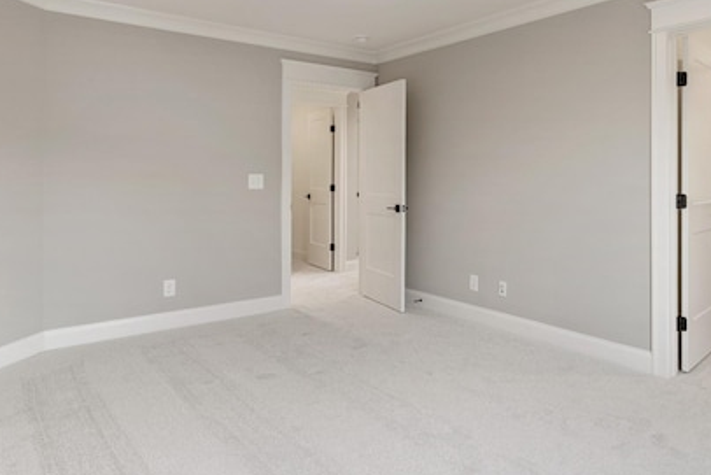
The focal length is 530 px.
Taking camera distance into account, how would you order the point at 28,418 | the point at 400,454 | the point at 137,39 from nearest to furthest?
the point at 400,454 → the point at 28,418 → the point at 137,39

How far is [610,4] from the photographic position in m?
3.11

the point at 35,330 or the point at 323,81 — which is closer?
the point at 35,330

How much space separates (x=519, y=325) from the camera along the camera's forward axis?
13.0 ft

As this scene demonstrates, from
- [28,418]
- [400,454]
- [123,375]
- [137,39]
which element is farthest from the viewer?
[137,39]

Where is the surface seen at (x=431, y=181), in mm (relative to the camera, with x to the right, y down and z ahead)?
(707, -516, 4737)

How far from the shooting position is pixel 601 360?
3.39 meters

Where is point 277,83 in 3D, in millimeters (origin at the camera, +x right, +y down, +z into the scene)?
(-675, -1385, 4737)

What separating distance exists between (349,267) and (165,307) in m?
2.82

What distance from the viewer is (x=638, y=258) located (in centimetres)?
314

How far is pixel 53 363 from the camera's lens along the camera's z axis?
3.75 m

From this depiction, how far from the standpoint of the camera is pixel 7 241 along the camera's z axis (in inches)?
146

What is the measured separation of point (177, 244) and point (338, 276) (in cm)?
247

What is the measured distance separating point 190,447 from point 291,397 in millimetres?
632

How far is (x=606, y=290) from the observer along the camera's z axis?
334cm

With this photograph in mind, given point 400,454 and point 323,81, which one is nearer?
point 400,454

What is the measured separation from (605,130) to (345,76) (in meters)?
2.69

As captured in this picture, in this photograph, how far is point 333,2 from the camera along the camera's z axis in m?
3.67

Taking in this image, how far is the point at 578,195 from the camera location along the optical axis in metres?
3.44

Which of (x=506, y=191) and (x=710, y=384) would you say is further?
(x=506, y=191)

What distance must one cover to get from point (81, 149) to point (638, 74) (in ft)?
12.6

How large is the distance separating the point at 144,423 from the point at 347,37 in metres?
3.36

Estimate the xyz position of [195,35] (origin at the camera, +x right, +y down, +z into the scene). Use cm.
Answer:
(-127, -164, 433)
